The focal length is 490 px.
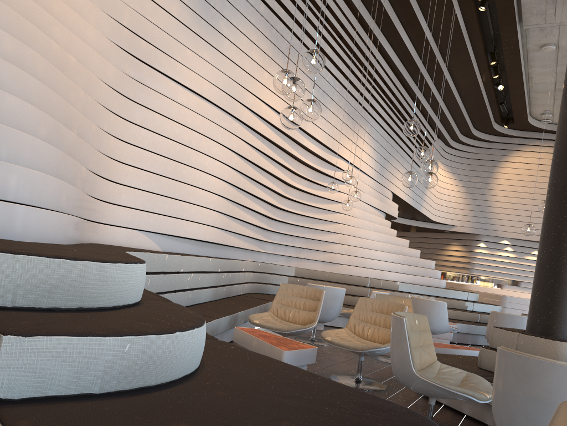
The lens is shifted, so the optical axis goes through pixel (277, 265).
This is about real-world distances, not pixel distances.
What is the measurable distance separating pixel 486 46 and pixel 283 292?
27.2ft

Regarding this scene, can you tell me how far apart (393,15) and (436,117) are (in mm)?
5057

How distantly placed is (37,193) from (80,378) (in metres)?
1.45

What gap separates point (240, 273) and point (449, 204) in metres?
10.4

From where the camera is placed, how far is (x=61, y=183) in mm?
2670

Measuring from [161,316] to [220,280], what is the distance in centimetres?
438

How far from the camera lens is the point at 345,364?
5.21m

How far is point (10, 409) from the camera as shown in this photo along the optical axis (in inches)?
46.2

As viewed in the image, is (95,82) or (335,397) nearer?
(335,397)

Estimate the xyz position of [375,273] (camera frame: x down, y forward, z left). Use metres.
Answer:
(0.14, 9.13, -1.83)

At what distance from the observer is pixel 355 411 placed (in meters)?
1.58

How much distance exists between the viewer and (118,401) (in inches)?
52.6

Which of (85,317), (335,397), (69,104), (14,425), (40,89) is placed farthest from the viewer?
(69,104)

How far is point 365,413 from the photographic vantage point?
61.9 inches

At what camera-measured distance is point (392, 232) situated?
33.5 ft

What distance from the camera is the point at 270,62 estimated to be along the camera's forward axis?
5978 mm

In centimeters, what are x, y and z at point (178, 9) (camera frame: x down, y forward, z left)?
(-237, 452, 92)

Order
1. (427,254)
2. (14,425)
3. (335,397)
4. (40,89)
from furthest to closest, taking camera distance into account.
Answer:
(427,254), (40,89), (335,397), (14,425)

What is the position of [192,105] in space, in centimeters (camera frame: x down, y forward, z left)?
(-160, 487, 85)

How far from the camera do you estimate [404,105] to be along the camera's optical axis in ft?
36.4

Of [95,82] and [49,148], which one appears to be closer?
[49,148]

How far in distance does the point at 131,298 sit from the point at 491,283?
16.5m

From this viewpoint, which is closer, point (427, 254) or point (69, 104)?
point (69, 104)
